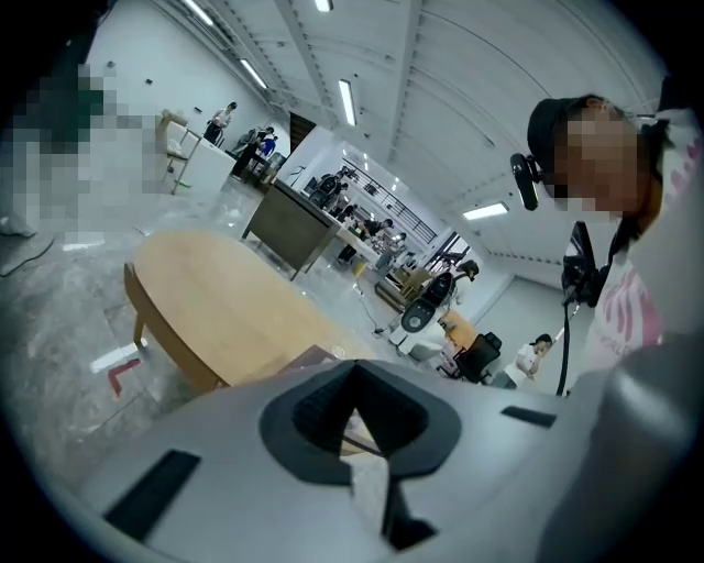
The point at <252, 247> has a depth from the camera of 154 cm.
Looking through the camera, the point at <427, 356> is about 209 cm away.
Comparing the point at <426, 326> and the point at <449, 191>, the more distant object is the point at <449, 191>.
The estimated depth of the point at <462, 228> from the camera is 341 cm.
Along the camera's viewing axis, the point at <235, 177> is 323 cm out.
The direct distance between the point at <235, 177> and the point at <427, 356> works out to 553 cm.
The photo places the point at <215, 194> at a depth of 182 cm.
The real-world distance between the point at <252, 247> and the point at <449, 191> is approximately 365 cm.
